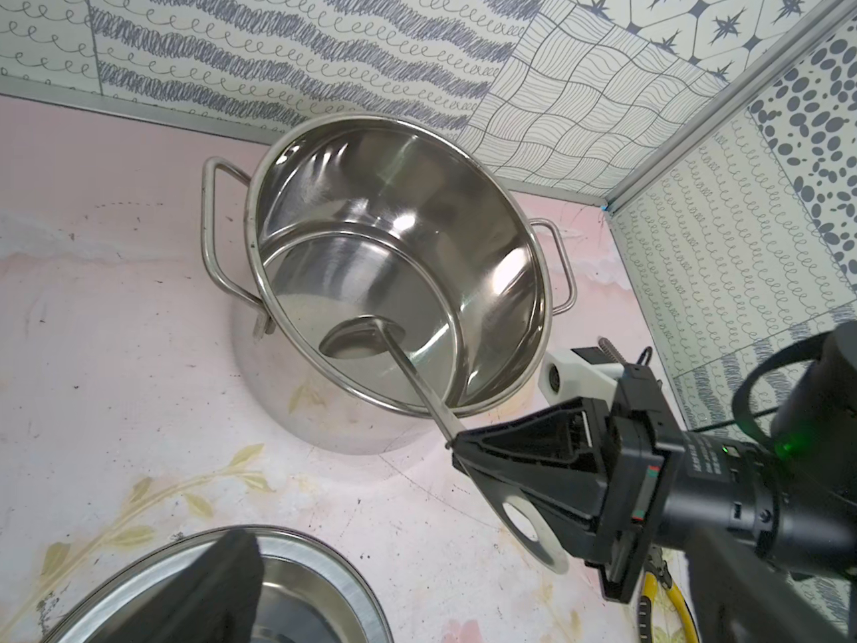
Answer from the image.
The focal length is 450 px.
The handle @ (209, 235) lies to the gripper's left.
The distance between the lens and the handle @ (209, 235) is 27.2 cm.
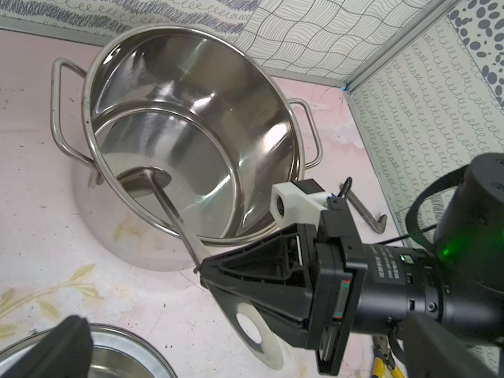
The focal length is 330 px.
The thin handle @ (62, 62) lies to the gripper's left.
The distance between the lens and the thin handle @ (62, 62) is 30.8 cm.
